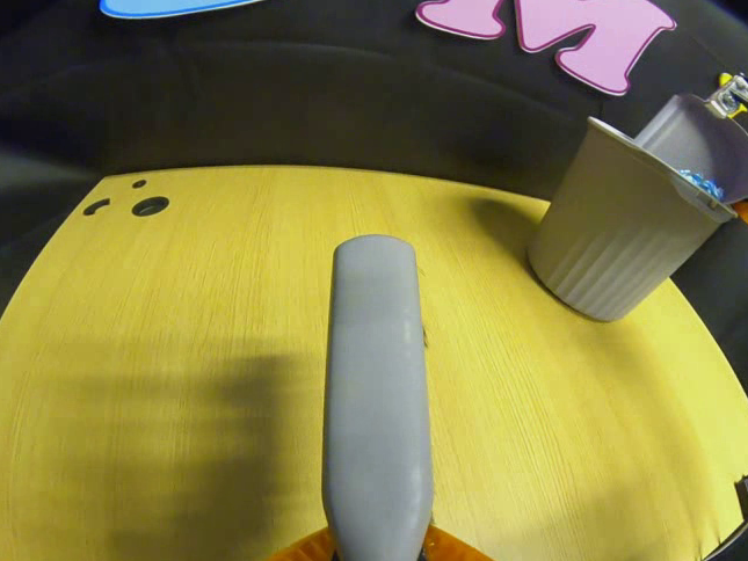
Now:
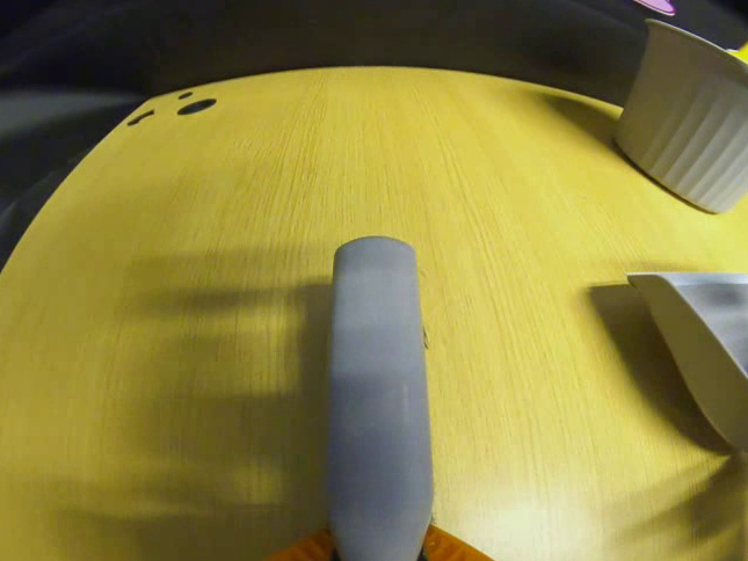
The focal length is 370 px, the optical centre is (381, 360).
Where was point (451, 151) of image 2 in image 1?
hidden
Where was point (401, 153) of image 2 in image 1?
hidden
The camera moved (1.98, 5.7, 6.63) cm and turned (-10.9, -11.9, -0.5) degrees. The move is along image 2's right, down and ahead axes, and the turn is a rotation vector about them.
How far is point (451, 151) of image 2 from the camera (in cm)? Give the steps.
Match in image 1: hidden, so can't triangulate
Estimated depth ≈ 26.8 cm
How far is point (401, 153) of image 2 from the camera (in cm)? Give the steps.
Match in image 1: hidden, so can't triangulate
Estimated depth ≈ 26.4 cm
